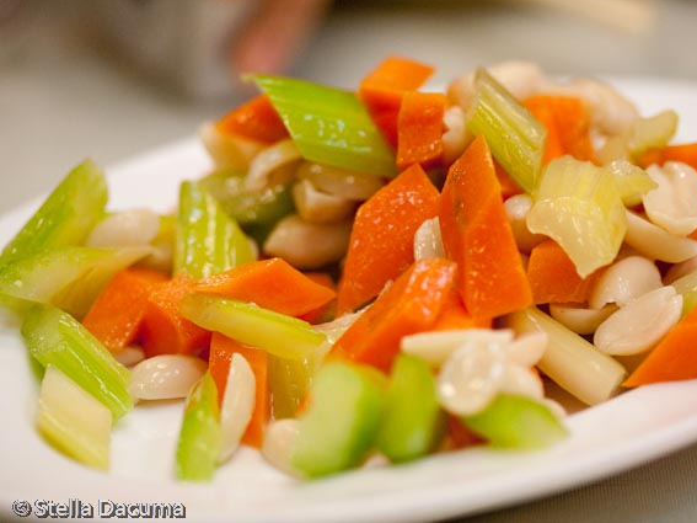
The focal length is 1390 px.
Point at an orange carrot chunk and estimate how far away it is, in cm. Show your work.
Location: (481, 236)
Endpoints: (465, 150), (498, 314)
Size in the image = √((498 - 465)² + (314 - 150)²) = 167 px
Real size ≈ 2.5 cm
Depth = focal length × real size / size in the image = 1390 × 2.5 / 167 = 20.8 cm
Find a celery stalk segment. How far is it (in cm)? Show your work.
Location: (330, 126)
Endpoints: (255, 75), (396, 171)
Size in the image = √((396 - 255)² + (171 - 75)²) = 171 px
Real size ≈ 3.0 cm
Depth = focal length × real size / size in the image = 1390 × 3.0 / 171 = 24.4 cm
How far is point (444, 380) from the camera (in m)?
0.188
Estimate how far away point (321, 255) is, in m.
0.247
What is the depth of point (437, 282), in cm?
20.4
